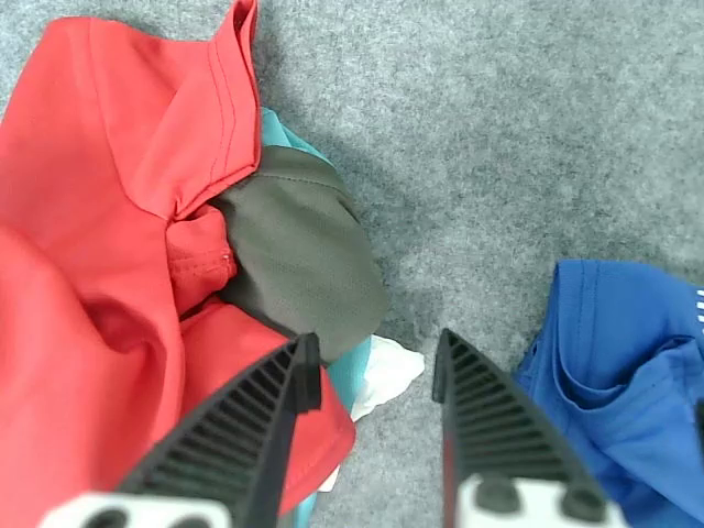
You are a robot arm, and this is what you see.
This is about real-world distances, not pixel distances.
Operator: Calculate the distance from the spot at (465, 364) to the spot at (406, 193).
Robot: Estimated: 14.7 cm.
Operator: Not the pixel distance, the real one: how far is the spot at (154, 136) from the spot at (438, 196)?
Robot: Straight line: 13.5 cm.
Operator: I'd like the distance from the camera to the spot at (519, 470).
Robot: Roughly 8.3 cm from the viewpoint.
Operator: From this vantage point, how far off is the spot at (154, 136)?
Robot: 21.5 cm.
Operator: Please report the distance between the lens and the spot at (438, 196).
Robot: 24.9 cm, roughly.
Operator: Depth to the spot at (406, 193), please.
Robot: Around 24.9 cm.
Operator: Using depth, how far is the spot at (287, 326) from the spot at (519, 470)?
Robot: Close to 10.5 cm.
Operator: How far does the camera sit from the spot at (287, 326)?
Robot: Its depth is about 17.4 cm.
